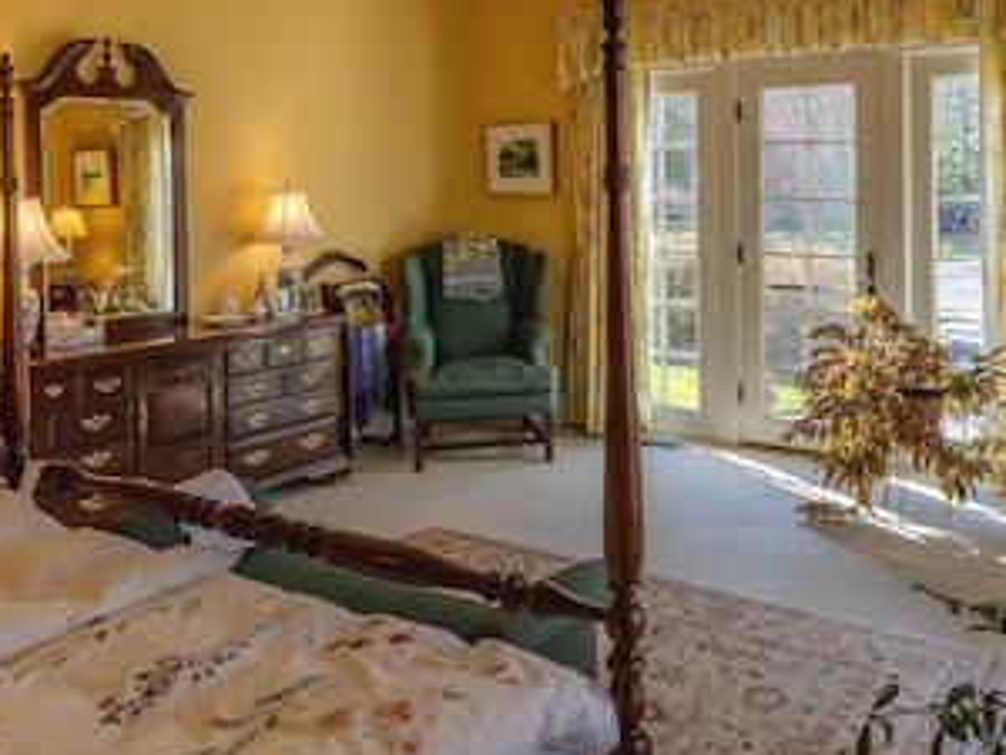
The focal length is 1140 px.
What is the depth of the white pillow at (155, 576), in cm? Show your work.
Endpoints: (89, 605), (236, 551)
Actual size ≈ 30.7 cm
Size in the image = sqrt((236 - 89)^2 + (605 - 551)^2) = 157 px
Distance from the camera = focal length * actual size / size in the image = 1140 * 30.7 / 157 = 222.9 cm
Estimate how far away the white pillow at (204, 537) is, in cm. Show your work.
Endpoints: (173, 488), (248, 488)
Actual size ≈ 17.8 cm
Size in the image = 248 - 173 = 75 px
Distance from the camera = focal length * actual size / size in the image = 1140 * 17.8 / 75 = 270.6 cm
